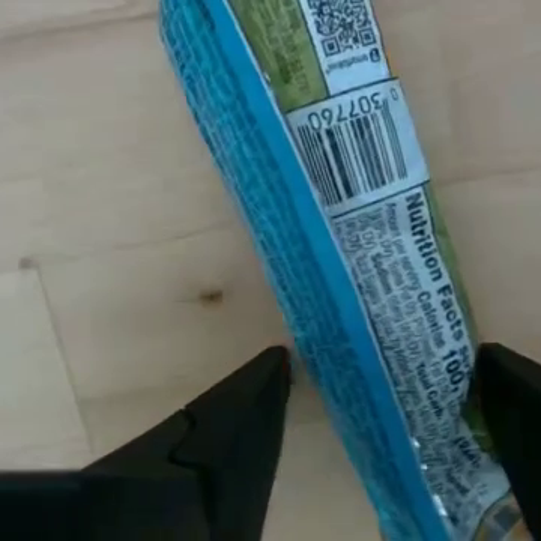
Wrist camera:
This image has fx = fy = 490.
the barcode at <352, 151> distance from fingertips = 4.8 cm
